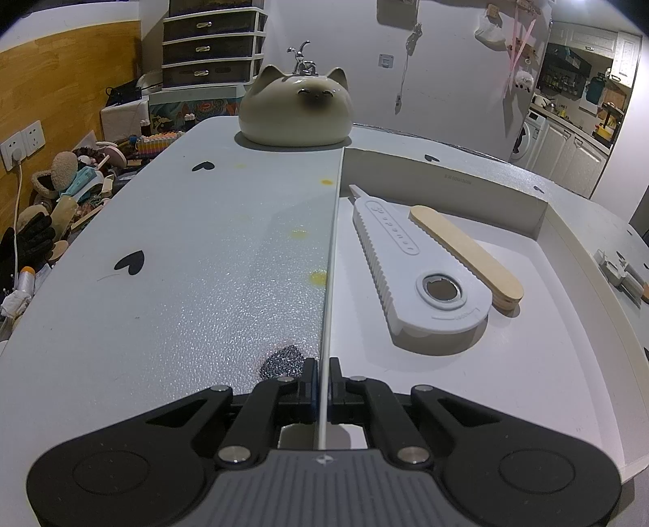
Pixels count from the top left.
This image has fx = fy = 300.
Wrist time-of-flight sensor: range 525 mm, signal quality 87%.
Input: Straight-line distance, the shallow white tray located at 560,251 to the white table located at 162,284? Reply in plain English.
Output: Roughly 40.7cm.
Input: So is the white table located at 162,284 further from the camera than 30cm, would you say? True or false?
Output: false
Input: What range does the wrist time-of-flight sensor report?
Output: It reports 525 mm.
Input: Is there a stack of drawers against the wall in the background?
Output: Yes, there is.
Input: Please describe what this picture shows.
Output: A black gripper is positioned above a white table holding a shallow white tray, which contains a white plastic tool and a wooden stick, with a cat-shaped container, a cluttered area and a kitchen visible beyond.
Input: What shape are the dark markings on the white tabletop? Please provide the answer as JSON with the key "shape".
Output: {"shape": "heart"}
